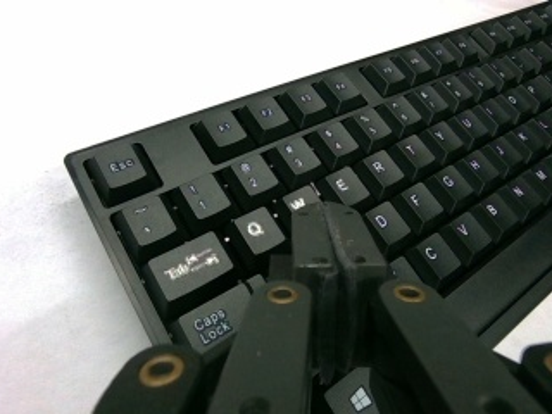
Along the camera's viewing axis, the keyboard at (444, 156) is 155 mm out.
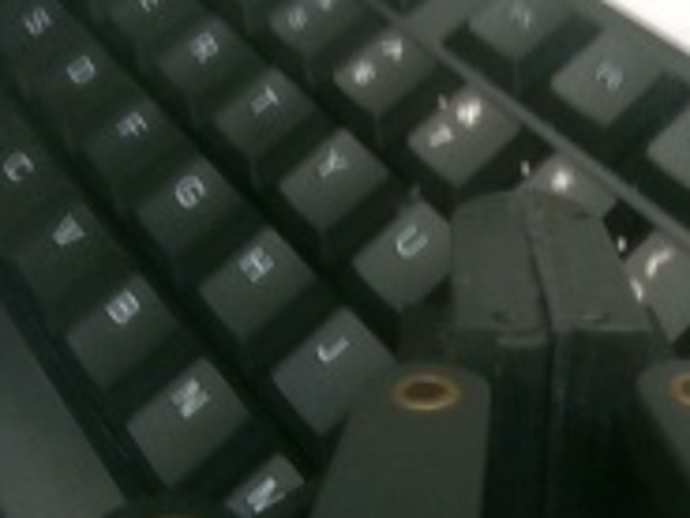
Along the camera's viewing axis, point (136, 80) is 155 mm out.
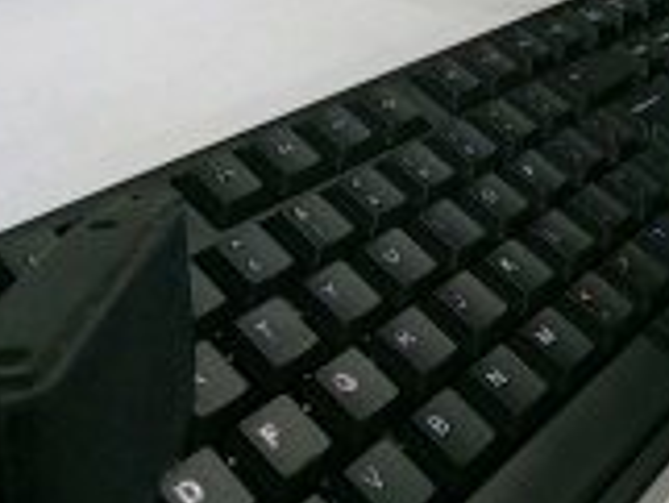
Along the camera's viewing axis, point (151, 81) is 271 mm out.
